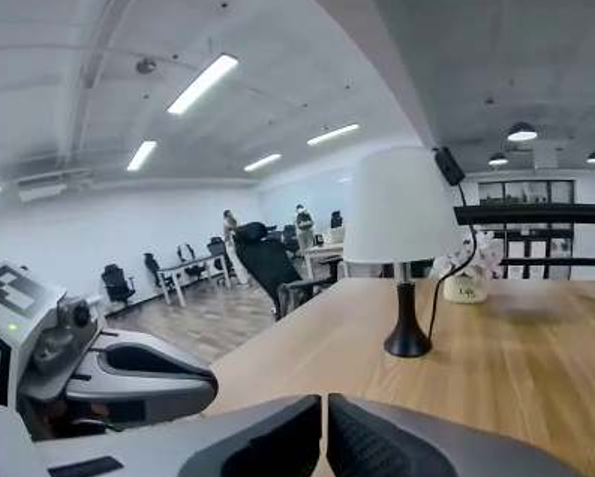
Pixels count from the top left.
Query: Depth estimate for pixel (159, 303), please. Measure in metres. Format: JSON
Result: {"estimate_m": 4.74}
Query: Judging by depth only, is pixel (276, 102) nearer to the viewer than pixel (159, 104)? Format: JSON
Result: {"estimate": false}
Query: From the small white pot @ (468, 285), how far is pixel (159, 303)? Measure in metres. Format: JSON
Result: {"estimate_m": 5.74}
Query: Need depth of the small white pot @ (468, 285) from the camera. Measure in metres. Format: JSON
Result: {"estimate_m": 0.53}
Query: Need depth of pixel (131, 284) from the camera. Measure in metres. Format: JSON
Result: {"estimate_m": 4.86}
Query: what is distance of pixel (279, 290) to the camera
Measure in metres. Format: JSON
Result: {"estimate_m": 1.46}
